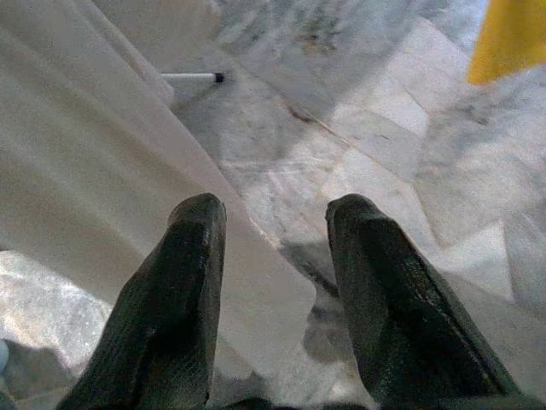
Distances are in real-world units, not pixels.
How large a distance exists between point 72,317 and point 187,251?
85.9 cm

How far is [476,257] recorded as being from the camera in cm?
68.6

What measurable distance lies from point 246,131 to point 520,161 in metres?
0.65

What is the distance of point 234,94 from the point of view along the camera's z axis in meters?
0.97

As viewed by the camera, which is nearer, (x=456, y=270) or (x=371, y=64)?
(x=456, y=270)

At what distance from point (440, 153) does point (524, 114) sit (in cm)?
23.2

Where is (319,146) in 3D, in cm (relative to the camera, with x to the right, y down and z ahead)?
(11.5, -13.7, 86.0)

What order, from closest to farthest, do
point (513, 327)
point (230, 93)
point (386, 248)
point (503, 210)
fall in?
1. point (386, 248)
2. point (513, 327)
3. point (503, 210)
4. point (230, 93)

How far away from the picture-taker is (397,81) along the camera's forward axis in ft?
2.96

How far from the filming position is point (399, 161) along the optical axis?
80.9 cm

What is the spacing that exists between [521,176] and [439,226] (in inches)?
8.74

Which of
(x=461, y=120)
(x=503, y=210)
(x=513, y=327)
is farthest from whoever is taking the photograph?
(x=461, y=120)

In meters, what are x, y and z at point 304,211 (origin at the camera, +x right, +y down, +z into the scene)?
(0.073, 0.023, 0.792)

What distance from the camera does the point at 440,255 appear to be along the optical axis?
0.70m

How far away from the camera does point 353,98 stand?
90.2cm

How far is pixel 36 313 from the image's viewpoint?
0.79 m

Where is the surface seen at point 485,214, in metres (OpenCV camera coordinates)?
(0.450, 0.028, 0.722)

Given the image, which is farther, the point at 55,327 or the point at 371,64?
the point at 371,64

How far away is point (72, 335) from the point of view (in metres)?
0.75

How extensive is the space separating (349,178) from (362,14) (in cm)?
56.5

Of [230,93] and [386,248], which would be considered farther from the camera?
[230,93]

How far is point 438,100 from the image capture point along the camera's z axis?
2.829 feet

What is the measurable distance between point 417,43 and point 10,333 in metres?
1.26
